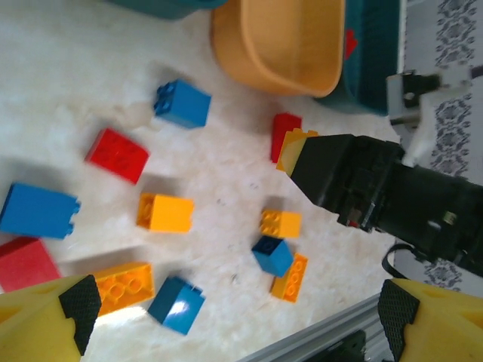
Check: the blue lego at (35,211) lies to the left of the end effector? Yes.
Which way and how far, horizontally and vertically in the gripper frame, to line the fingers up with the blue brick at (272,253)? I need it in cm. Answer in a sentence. Move 4.0 centimetres right and 15.4 centimetres down.
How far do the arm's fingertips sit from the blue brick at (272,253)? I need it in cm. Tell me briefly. About 26.2 centimetres straight-line.
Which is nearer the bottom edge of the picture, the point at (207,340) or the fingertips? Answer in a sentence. The point at (207,340) is nearer the bottom of the picture than the fingertips.
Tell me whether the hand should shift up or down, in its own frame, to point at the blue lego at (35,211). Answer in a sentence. It's down.
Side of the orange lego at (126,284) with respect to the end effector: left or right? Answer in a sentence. I'm going with left.
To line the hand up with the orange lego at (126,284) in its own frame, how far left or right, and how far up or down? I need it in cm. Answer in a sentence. It's 9.4 centimetres left and 11.3 centimetres down.
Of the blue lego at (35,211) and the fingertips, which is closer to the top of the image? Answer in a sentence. The blue lego at (35,211) is closer to the top edge than the fingertips.
